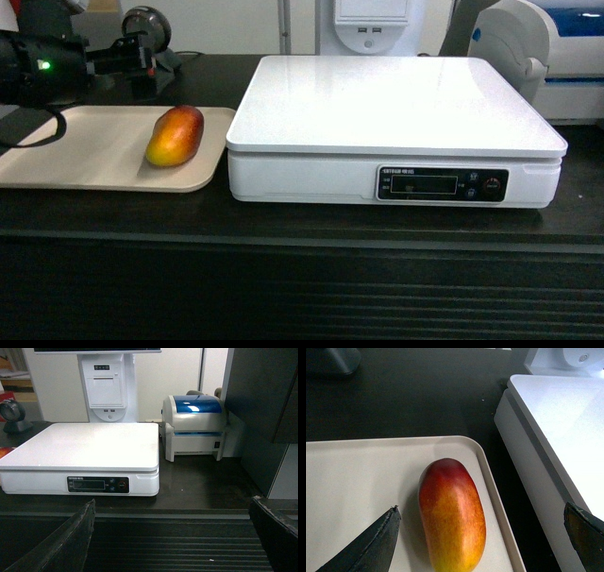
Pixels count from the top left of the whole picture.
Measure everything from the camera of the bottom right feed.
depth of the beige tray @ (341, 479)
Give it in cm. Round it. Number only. 24
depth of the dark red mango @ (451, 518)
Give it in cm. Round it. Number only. 17
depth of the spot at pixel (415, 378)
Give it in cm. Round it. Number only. 40
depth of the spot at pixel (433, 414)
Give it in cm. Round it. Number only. 34
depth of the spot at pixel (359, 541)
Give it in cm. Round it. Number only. 8
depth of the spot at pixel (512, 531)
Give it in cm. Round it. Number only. 23
